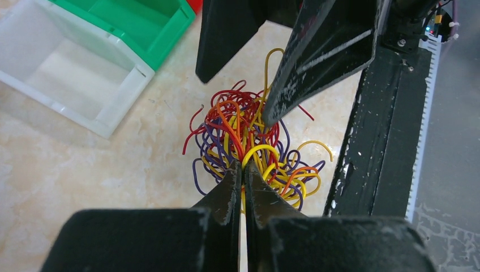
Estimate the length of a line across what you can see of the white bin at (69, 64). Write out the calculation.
Real span ≈ 12.2 cm
Opposite edges: (45, 105), (90, 23)
Span in the image = √((90 - 45)² + (105 - 23)²) = 94 px
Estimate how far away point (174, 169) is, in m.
0.361
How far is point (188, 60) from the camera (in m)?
0.410
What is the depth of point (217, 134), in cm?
16.1
